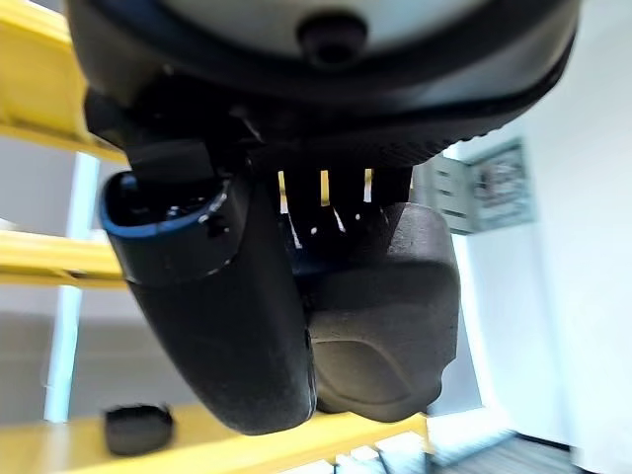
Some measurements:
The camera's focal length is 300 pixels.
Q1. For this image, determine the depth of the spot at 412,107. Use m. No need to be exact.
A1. 0.06 metres.

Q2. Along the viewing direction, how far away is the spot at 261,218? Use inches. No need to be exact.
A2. 3 inches.

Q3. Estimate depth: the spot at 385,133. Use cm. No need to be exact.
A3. 6 centimetres.

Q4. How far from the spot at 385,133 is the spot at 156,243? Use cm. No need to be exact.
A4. 5 centimetres.

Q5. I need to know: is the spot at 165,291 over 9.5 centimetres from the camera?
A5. No.

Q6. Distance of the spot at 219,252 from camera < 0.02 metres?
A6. No.

